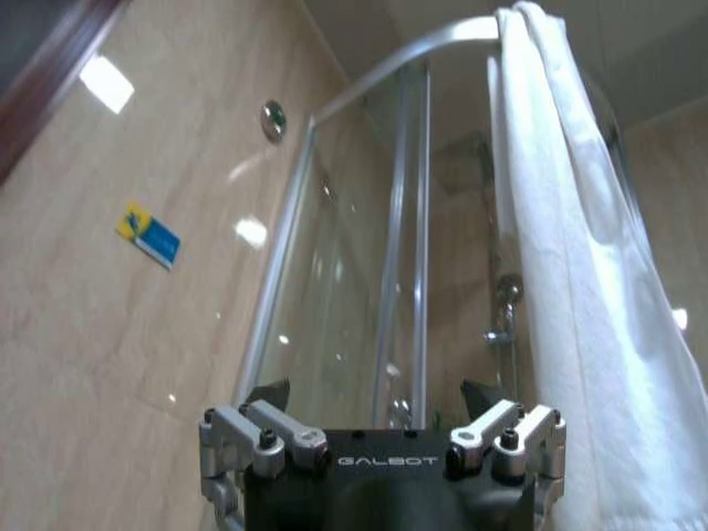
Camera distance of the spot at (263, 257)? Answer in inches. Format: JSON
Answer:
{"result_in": 39.2}
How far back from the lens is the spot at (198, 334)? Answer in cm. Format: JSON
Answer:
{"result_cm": 80.5}
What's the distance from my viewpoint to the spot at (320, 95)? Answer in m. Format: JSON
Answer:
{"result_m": 1.352}
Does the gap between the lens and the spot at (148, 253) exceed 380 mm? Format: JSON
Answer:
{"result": true}
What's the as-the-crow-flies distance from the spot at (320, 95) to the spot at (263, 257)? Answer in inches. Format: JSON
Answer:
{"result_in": 23.5}
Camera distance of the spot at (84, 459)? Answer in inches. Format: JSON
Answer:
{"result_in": 23.7}
